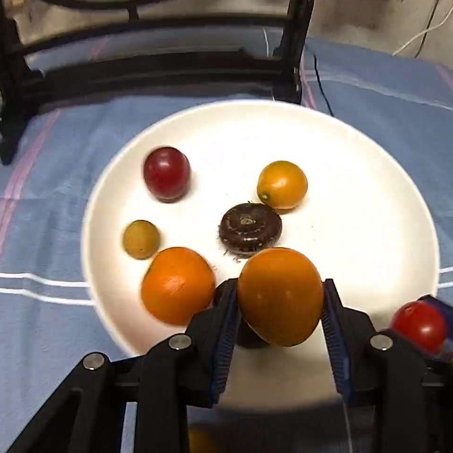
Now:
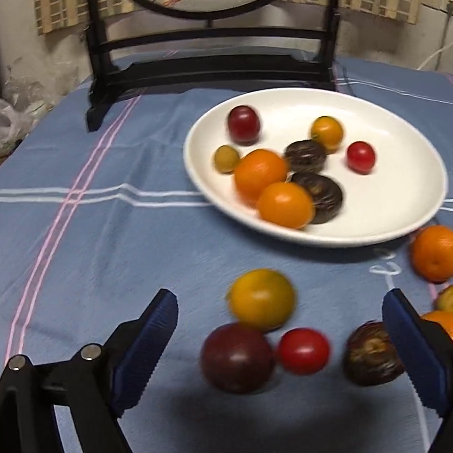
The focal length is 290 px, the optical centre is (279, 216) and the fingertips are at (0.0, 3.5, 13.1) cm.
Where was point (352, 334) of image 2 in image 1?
out of view
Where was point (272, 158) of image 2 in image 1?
[192, 264]
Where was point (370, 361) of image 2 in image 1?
out of view
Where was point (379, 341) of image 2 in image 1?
out of view
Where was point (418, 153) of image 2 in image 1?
[405, 213]
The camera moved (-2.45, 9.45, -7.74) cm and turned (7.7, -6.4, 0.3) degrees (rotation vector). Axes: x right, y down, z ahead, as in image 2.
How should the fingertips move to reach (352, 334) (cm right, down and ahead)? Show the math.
Same point in image 1: out of view, so can't triangulate
Depth by eye ≈ 16.6 cm
Right of the camera ≈ 4.5 cm
Down from the camera ≈ 7.3 cm
From the fingertips = (right, down, depth) - fingertips = (4.5, 7.3, 16.6) - (0.0, 3.5, 13.1) = (4.5, 3.8, 3.5) cm
Between the fingers? no
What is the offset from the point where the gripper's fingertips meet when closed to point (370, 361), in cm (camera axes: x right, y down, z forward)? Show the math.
Same point in image 1: out of view, so can't triangulate
Depth by eye ≈ 14.7 cm
Right of the camera ≈ 5.3 cm
Down from the camera ≈ 8.4 cm
From the fingertips = (right, down, depth) - fingertips = (5.3, 8.4, 14.7) - (0.0, 3.5, 13.1) = (5.3, 4.9, 1.6) cm
Between the fingers? no
